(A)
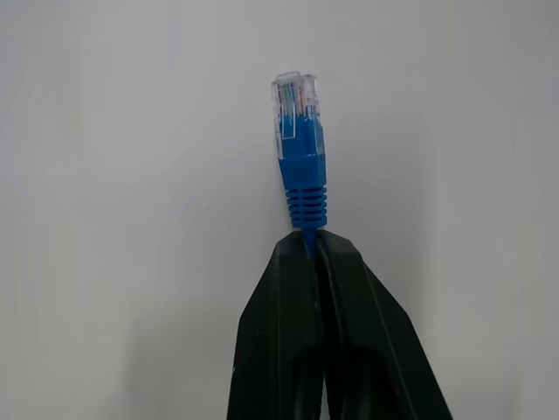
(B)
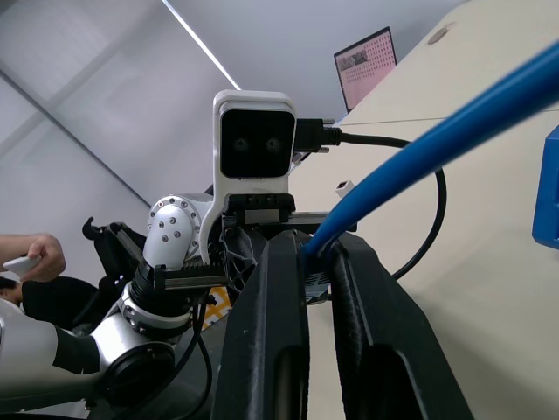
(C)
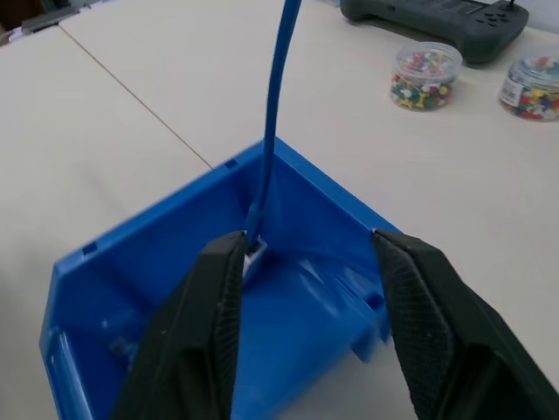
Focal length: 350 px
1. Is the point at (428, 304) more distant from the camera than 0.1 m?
No
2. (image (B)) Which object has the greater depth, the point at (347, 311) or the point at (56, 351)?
point at (56, 351)
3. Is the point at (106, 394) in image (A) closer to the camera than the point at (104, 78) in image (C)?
Yes
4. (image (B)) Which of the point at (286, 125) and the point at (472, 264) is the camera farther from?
point at (472, 264)
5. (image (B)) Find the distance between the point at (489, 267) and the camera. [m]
0.250
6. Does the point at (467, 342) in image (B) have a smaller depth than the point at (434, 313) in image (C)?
No
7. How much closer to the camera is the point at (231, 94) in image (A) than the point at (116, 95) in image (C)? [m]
0.333
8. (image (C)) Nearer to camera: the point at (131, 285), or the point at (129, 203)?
point at (131, 285)
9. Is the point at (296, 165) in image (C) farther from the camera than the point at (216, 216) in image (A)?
Yes
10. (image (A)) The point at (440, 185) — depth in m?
0.112
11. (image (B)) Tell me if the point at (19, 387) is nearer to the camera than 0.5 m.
Yes
